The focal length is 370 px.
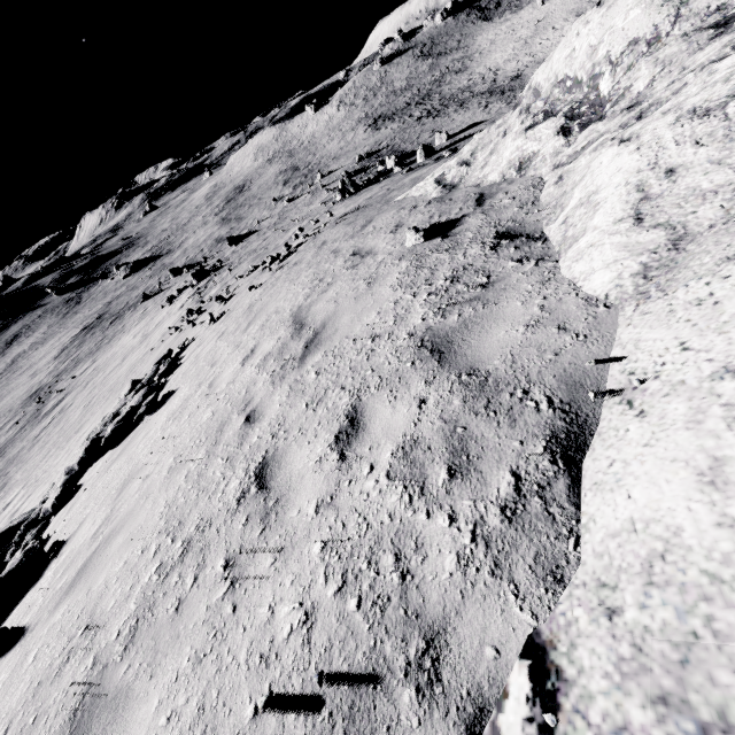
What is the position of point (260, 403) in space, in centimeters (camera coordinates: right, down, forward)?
(-148, 50, 505)

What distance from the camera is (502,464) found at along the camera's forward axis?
229 centimetres

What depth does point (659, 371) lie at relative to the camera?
2.08 meters

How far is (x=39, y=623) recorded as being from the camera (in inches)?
172

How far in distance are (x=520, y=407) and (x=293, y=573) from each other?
1.97 meters

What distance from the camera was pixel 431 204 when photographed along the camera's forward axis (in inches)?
316

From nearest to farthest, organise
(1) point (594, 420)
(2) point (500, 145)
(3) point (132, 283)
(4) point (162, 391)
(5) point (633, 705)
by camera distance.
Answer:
1. (5) point (633, 705)
2. (1) point (594, 420)
3. (2) point (500, 145)
4. (4) point (162, 391)
5. (3) point (132, 283)

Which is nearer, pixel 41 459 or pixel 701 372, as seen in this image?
pixel 701 372

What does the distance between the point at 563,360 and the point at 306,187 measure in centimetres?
6096

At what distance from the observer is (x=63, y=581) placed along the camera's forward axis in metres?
4.82

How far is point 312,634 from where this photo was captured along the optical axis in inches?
85.4

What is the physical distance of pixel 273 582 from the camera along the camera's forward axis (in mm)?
2631

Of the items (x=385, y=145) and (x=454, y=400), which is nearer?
(x=454, y=400)

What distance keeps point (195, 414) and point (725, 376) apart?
6.67m

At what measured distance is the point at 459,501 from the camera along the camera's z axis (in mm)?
2260

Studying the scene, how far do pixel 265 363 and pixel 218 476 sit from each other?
228 cm

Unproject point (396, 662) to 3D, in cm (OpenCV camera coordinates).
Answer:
(14, 145, 181)

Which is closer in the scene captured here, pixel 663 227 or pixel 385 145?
pixel 663 227

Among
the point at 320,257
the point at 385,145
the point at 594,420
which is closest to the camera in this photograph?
the point at 594,420

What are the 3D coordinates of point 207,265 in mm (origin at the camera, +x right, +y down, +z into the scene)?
(-20407, -12947, 46812)

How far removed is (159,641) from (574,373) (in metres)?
3.71

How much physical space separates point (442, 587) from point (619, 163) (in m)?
4.19

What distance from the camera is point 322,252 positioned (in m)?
10.5
